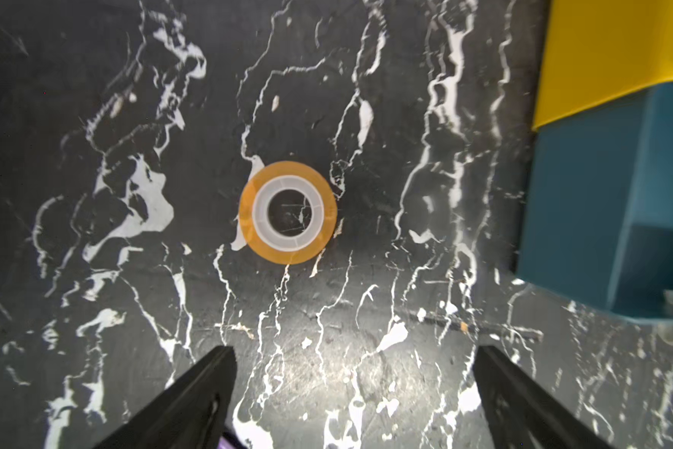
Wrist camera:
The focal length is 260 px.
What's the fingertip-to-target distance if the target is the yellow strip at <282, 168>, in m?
Distance is 0.103 metres.
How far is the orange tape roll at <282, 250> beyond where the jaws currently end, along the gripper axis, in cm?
I'd say 6.4 centimetres.
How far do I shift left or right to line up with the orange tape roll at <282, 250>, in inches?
Probably 1.7 inches to the left.
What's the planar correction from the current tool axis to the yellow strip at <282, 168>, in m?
Move 0.044 metres to the left and 0.043 metres up.
